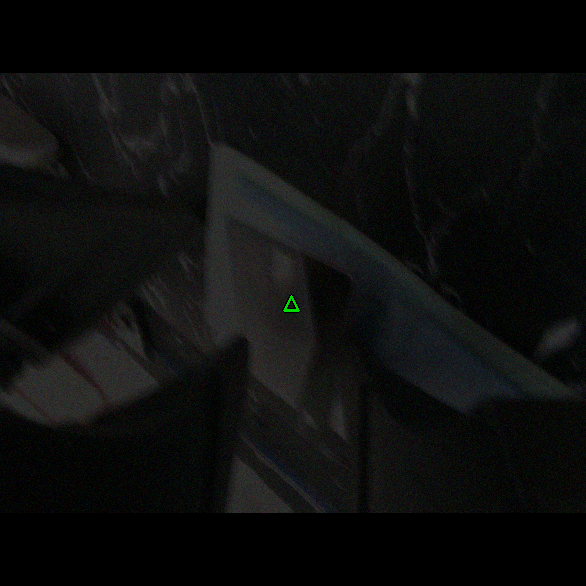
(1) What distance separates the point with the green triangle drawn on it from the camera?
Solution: approx. 143 mm
